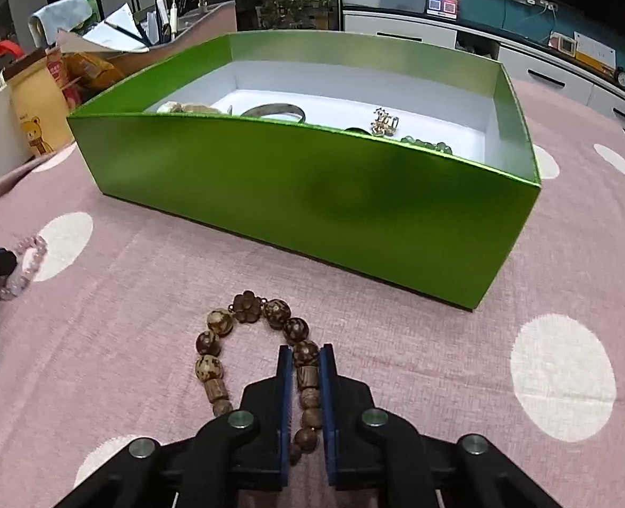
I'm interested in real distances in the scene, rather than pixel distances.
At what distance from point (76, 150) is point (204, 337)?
31.7 cm

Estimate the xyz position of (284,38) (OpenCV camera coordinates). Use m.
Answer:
(-0.027, -0.212, 0.270)

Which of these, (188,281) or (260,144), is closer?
(260,144)

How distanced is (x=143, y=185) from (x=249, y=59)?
0.206m

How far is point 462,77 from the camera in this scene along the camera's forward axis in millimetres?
231

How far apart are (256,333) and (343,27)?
1.838 m

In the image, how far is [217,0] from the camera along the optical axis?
244.4 cm

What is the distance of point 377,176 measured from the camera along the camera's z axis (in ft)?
0.369

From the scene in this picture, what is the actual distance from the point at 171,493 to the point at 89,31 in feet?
2.279

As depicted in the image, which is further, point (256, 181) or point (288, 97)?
point (288, 97)

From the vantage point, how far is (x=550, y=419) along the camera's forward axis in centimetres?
10.2

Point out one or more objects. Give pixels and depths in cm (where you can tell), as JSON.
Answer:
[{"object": "bangle", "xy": [275, 111]}, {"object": "green box", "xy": [313, 193], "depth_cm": 13.2}, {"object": "brown wooden bead bracelet", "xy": [254, 347]}]

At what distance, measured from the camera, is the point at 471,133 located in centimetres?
25.3

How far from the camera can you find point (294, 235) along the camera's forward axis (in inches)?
6.22

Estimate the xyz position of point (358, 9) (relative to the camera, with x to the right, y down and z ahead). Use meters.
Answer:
(0.242, -1.289, 1.354)

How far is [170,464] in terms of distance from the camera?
62 millimetres

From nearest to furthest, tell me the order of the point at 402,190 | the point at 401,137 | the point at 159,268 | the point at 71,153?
the point at 402,190
the point at 159,268
the point at 401,137
the point at 71,153

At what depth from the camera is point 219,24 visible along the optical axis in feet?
1.342
